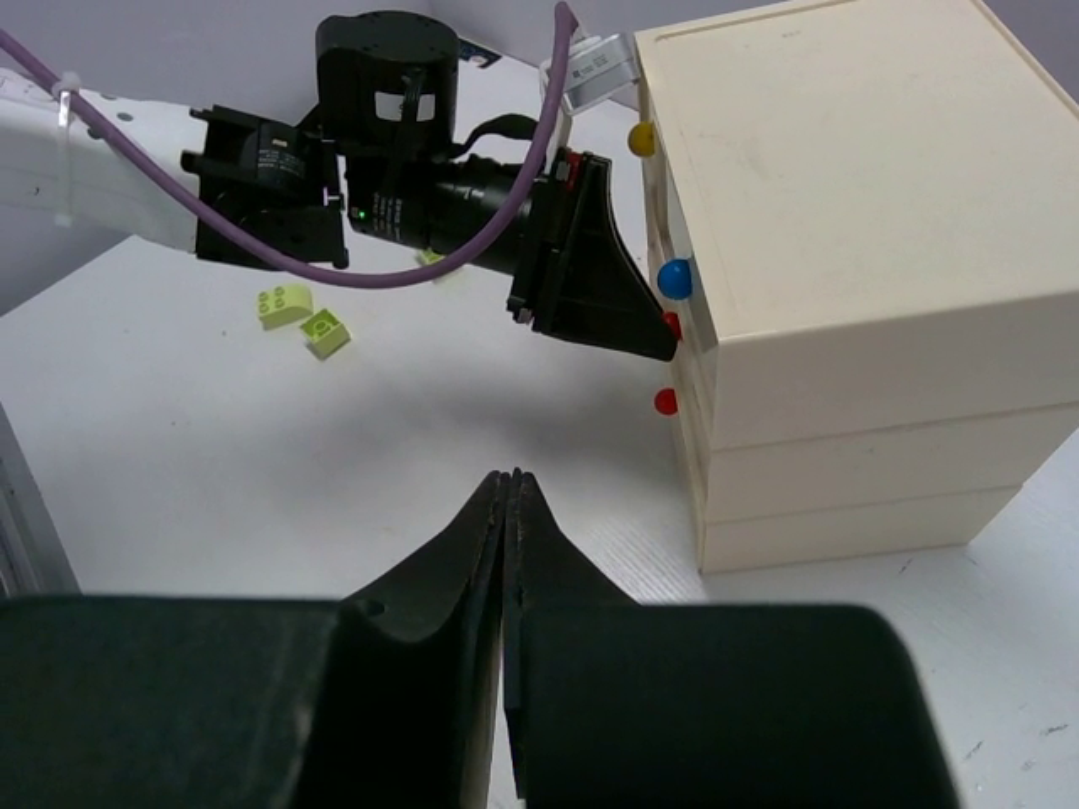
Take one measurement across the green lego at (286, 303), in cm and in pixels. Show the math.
Actual span ≈ 5.2 cm
Endpoints: (259, 313), (311, 295)
Apparent span = sqrt((311 - 259)^2 + (313 - 295)^2) = 55 px
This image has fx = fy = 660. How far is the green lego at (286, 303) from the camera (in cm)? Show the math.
Depth = focal length * actual span / apparent span = 660 * 5.2 / 55 = 62.4 cm
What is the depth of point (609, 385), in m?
0.531
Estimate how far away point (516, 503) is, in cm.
12.3
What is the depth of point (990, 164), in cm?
26.5
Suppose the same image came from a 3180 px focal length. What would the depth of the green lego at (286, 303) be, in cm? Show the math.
Depth = focal length * actual span / apparent span = 3180 * 5.2 / 55 = 300.7 cm
